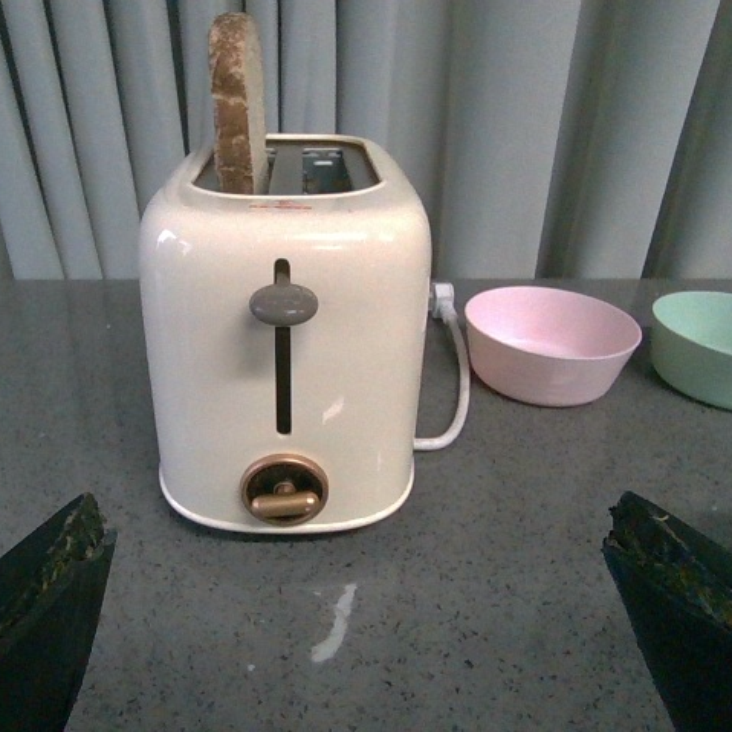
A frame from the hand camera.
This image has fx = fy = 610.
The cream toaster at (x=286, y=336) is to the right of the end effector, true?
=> no
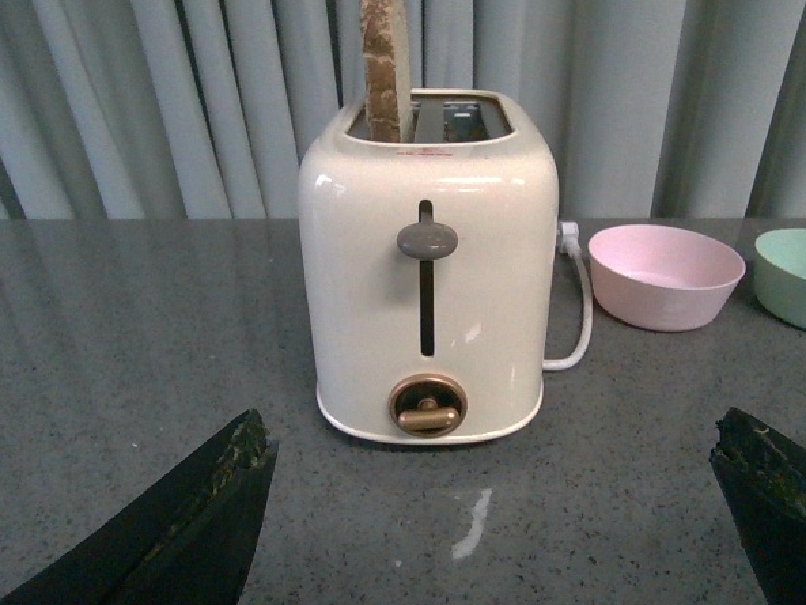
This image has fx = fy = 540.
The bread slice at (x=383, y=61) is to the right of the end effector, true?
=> no
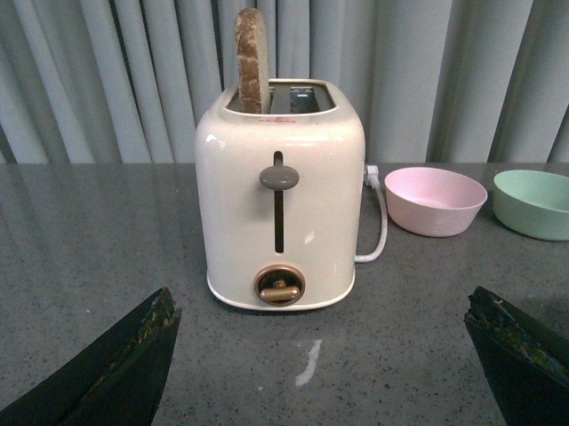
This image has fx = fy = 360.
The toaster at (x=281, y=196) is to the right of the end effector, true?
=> no
